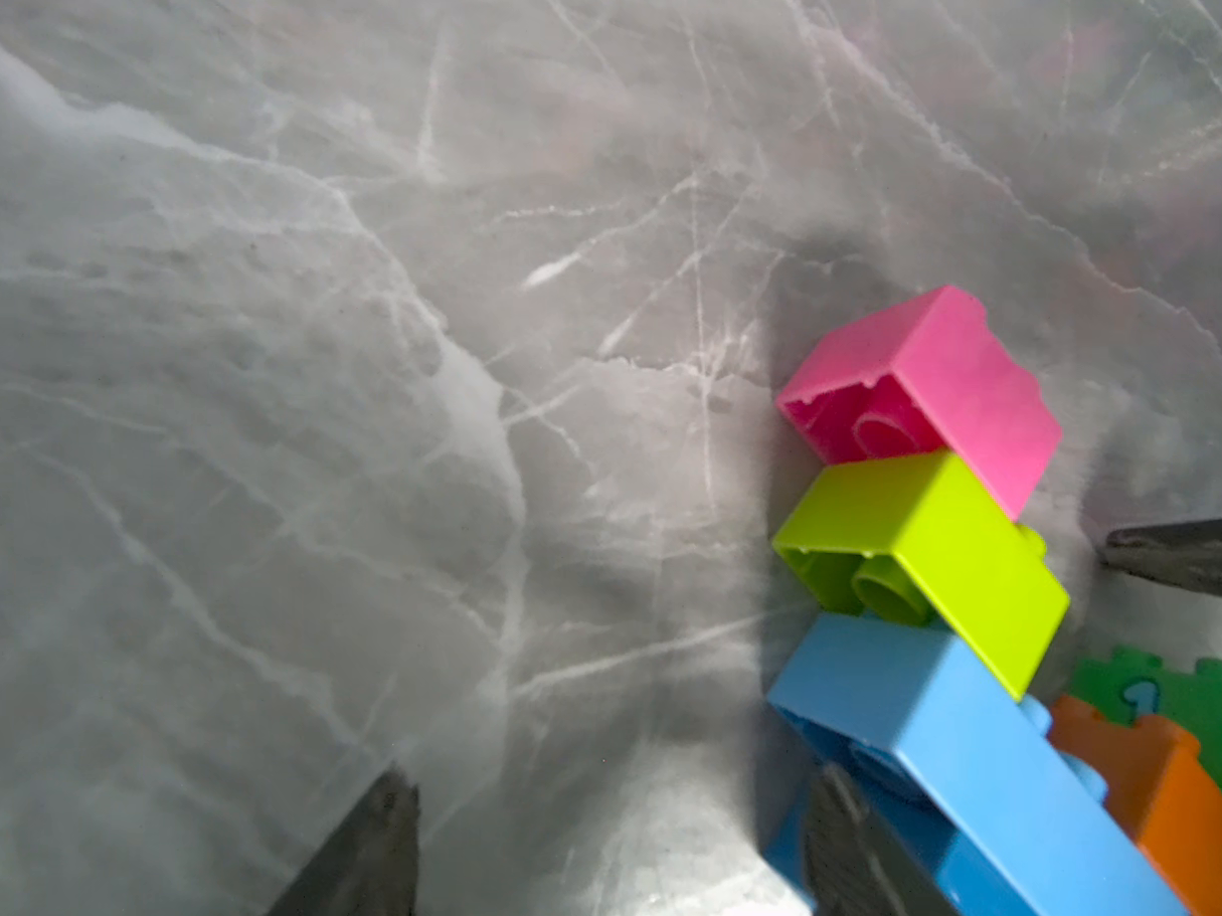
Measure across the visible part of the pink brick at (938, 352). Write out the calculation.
Physical span ≈ 2.5 cm
Edge pixels: (908, 455), (957, 288)
Span in pixels = sqrt((957 - 908)^2 + (455 - 288)^2) = 174 px
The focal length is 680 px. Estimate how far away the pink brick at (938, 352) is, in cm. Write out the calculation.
Depth = focal length * physical span / span in pixels = 680 * 2.5 / 174 = 9.8 cm
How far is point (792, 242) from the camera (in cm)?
13.3
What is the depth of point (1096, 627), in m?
0.15
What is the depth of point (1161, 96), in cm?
18.5
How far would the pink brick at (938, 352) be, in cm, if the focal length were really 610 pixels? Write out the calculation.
Depth = focal length * physical span / span in pixels = 610 * 2.5 / 174 = 8.8 cm
